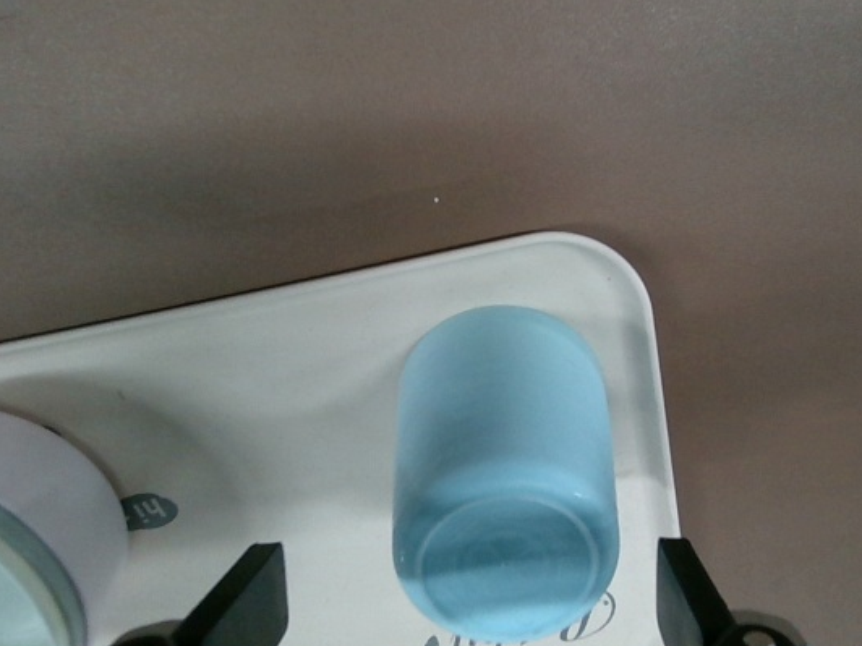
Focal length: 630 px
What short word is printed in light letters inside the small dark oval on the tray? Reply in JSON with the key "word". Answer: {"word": "hi"}
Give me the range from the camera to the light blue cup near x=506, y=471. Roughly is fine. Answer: Its depth is about 142 mm.
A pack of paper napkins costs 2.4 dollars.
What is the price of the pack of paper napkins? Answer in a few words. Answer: 2.4 dollars
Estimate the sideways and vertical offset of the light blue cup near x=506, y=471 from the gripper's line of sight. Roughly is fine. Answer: Jog 9 mm right and 29 mm up.
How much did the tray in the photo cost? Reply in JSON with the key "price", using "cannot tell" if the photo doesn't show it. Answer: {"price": "cannot tell"}
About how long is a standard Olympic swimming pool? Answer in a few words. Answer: 50 metres
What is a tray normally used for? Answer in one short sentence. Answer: A tray is normally used for carrying or holding items such as food and drinks.
